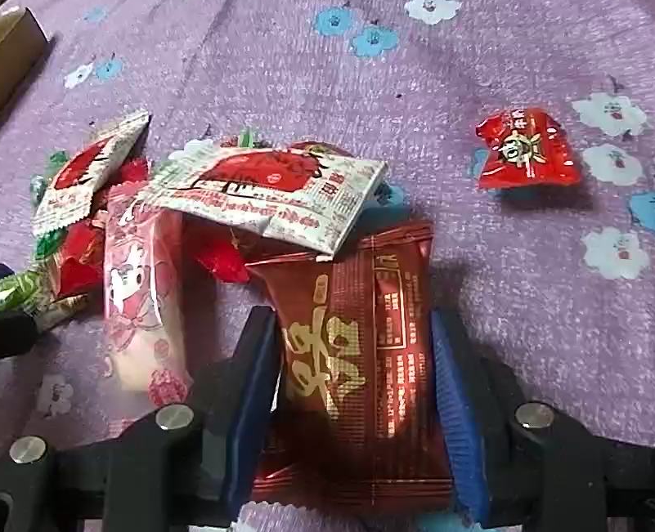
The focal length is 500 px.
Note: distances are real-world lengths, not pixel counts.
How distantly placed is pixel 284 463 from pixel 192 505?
41 mm

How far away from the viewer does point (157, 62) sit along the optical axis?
0.850ft

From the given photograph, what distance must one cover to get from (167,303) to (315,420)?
64 mm

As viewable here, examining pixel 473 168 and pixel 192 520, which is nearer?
pixel 192 520

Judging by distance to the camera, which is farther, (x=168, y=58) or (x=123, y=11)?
(x=123, y=11)

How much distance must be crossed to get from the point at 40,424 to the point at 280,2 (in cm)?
24.0

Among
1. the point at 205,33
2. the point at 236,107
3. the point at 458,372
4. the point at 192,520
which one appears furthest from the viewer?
the point at 205,33

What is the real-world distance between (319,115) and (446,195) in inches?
2.73

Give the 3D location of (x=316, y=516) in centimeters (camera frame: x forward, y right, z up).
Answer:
(12.4, -0.4, -6.8)

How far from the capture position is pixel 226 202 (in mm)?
150

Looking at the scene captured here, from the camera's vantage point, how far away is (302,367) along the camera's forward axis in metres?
0.11

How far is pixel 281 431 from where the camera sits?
4.33 inches

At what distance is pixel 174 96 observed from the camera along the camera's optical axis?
236mm

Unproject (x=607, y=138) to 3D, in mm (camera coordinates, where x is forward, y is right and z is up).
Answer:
(154, 99, 42)

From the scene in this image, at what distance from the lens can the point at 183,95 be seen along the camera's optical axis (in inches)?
9.21

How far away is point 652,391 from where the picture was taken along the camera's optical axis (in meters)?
0.11

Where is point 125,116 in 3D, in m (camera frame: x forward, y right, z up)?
(0.242, -0.108, 0.076)

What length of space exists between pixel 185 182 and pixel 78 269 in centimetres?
5.6

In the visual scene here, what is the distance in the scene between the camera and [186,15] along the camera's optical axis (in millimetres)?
274

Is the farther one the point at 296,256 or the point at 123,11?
the point at 123,11

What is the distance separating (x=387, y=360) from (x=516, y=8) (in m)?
0.18

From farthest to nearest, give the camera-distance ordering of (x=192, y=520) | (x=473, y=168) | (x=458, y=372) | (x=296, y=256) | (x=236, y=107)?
(x=236, y=107)
(x=473, y=168)
(x=296, y=256)
(x=458, y=372)
(x=192, y=520)

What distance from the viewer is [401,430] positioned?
0.349 feet
